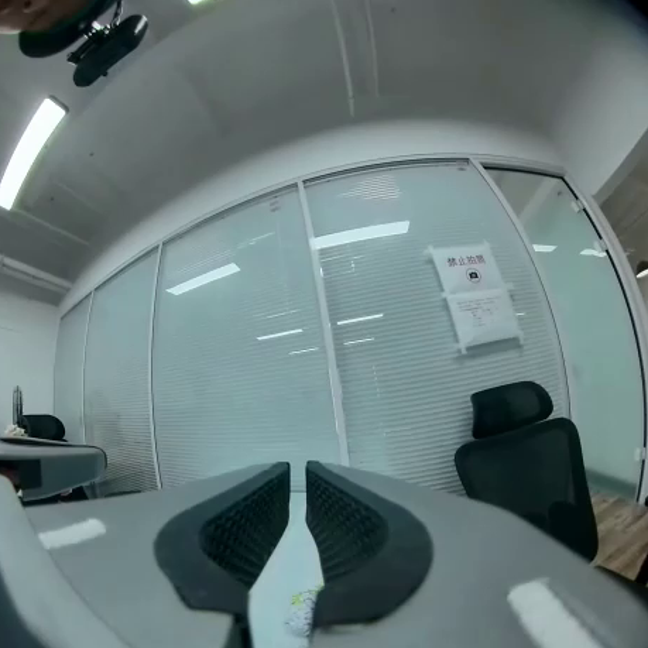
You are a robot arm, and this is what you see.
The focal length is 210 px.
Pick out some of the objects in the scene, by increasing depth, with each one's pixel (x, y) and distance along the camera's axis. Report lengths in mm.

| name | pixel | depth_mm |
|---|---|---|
| white paper sign | [476, 294] | 777 |
| ceiling light | [372, 232] | 962 |
| ceiling light | [230, 268] | 1165 |

